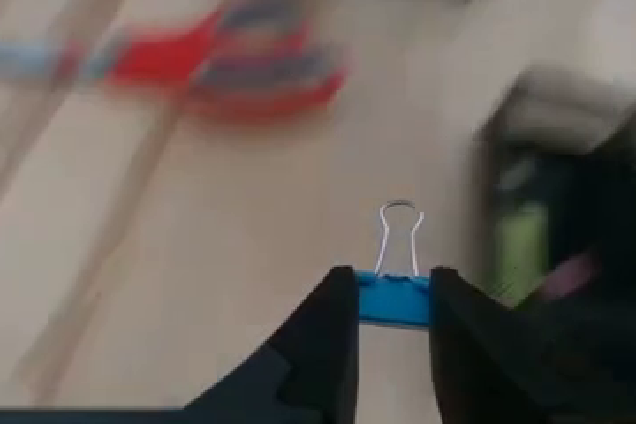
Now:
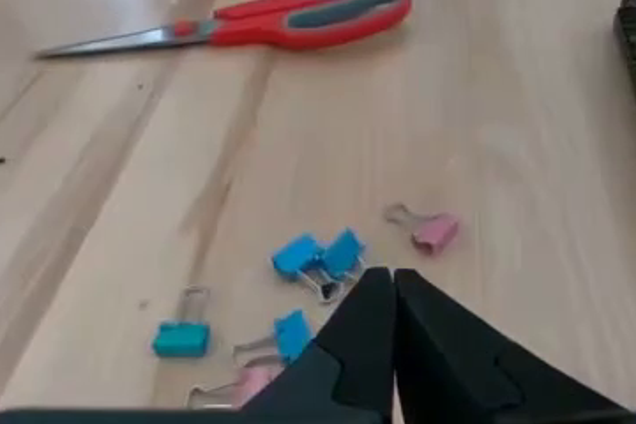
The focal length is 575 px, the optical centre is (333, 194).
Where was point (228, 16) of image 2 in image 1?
[139, 42]
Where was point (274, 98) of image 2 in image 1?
[169, 176]
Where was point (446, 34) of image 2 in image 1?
[378, 117]
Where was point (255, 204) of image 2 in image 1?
[121, 337]
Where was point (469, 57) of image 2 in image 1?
[396, 156]
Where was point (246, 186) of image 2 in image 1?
[115, 309]
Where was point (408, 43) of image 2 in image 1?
[335, 121]
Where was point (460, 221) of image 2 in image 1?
hidden
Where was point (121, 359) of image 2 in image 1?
out of view
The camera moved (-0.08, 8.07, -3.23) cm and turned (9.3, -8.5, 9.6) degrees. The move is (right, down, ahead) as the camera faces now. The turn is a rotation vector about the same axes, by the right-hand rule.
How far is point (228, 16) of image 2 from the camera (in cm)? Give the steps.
Match in image 1: (139, 42)
Lens distortion: small
Without the rotation = (139, 42) rotated by (-9.3, 8.5, -9.6) degrees = (220, 167)
Parallax in y = 167 − 16 = 151 px
Pixels from centre = 167 − 194 = -27 px
Depth = (focal length × move down − pixels from centre × move ahead) / parallax = (575 × 8.07 − (-27) × (-3.23)) / 151 = (4640.25 − 87.21) / 151 = 4553.04 / 151 = 30.2 cm
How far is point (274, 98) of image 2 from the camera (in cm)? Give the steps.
Match in image 1: (169, 176)
Lens distortion: small
Without the rotation = (169, 176) rotated by (-9.3, 8.5, -9.6) degrees = (264, 289)
Parallax in y = 289 − 98 = 191 px
Pixels from centre = 289 − 194 = 95 px
Depth = (focal length × move down − pixels from centre × move ahead) / parallax = (575 × 8.07 − 95 × (-3.23)) / 191 = (4640.25 − (-306.85)) / 191 = 4947.1 / 191 = 25.9 cm
